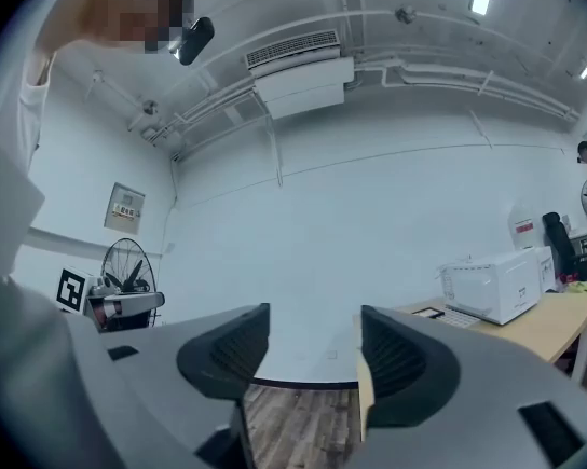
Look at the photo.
camera to the surface at (x=431, y=239) distance pls
Use centimeters. Return JSON.
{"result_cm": 112}
camera to the surface at (x=311, y=354) distance pls
Use centimeters. Return JSON.
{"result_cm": 129}
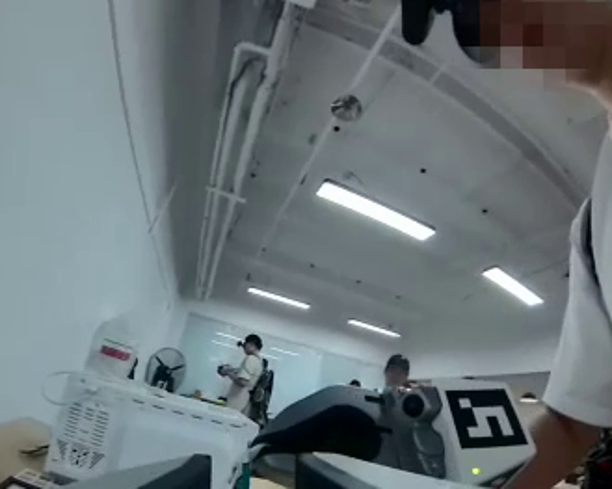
camera to the surface at (x=136, y=116) distance pls
Use centimeters. Return JSON.
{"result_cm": 132}
camera to the surface at (x=172, y=376) distance pls
Use centimeters. Return JSON.
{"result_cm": 374}
